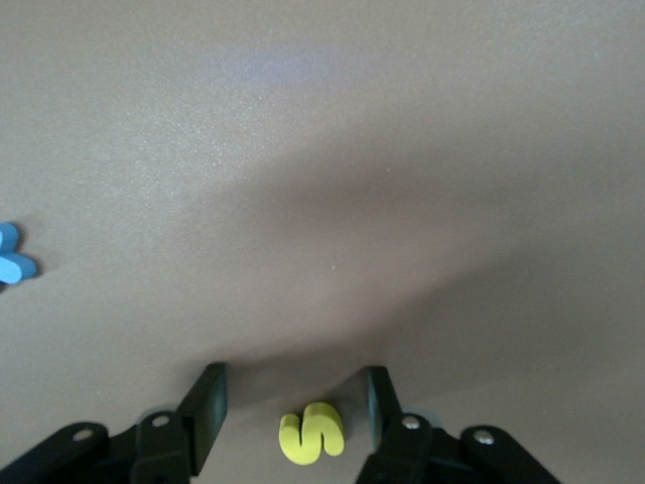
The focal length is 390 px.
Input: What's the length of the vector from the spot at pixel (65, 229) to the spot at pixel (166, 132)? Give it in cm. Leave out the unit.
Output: 5.3
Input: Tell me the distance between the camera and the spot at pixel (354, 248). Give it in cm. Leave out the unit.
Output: 14.4
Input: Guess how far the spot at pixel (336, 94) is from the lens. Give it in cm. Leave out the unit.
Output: 13.4
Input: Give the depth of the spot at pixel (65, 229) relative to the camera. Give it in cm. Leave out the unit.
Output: 14.3
